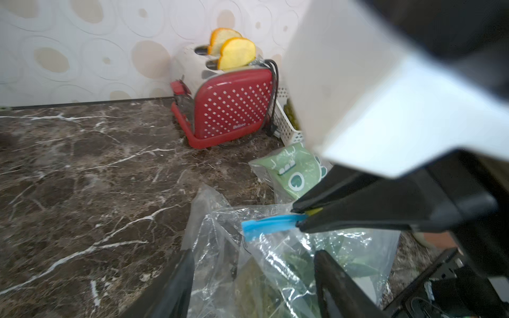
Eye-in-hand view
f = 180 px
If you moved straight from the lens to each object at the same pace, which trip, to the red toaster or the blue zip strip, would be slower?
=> the red toaster
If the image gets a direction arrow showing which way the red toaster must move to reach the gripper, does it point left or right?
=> right
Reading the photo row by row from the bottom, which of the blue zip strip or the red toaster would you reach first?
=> the blue zip strip
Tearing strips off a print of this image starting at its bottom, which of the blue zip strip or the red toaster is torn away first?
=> the blue zip strip
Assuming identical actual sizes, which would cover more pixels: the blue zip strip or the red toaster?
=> the blue zip strip
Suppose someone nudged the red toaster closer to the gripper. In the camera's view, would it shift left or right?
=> right
